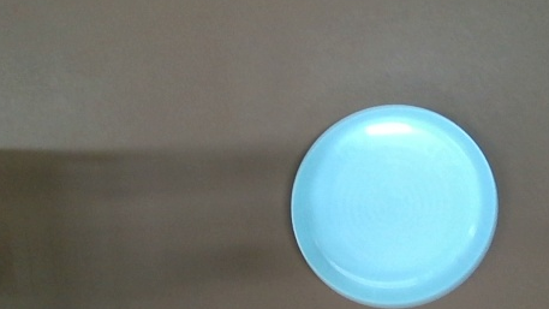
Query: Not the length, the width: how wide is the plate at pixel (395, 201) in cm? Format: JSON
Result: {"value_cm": 18.7}
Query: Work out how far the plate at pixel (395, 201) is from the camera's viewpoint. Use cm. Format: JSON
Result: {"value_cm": 43.5}
